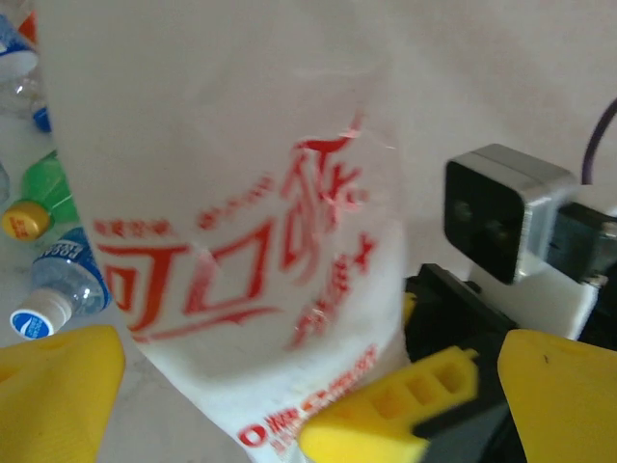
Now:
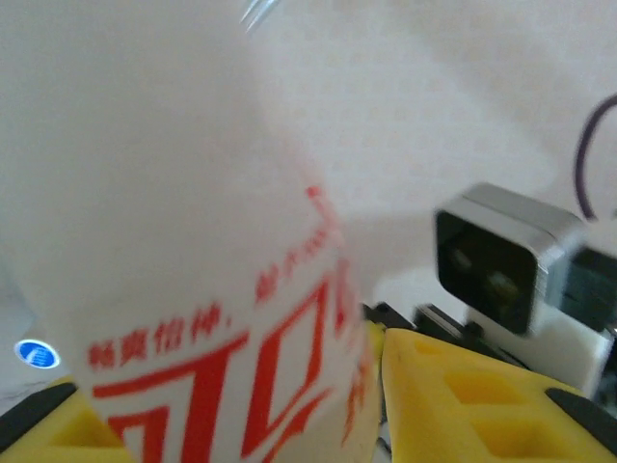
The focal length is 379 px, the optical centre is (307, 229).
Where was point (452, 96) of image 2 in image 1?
[446, 107]
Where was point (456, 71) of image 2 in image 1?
[450, 83]
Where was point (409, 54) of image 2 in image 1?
[406, 64]
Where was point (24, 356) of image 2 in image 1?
[18, 327]
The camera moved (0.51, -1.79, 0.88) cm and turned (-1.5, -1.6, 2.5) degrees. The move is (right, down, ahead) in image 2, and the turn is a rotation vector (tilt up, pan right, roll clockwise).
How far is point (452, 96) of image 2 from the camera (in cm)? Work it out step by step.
Match in image 1: (446, 107)
Lens distortion: small
With the camera's turn undone = (446, 107) rotated by (1.5, 1.6, -2.5) degrees = (454, 88)
Disparity in y = 88 − 96 = -8 px, too small to triangulate
Estimated depth ≈ 64.5 cm
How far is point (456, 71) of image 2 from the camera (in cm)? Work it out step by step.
Match in image 1: (450, 83)
Lens distortion: small
With the camera's turn undone = (450, 83) rotated by (1.5, 1.6, -2.5) degrees = (457, 63)
Disparity in y = 63 − 71 = -8 px, too small to triangulate
Estimated depth ≈ 63.6 cm
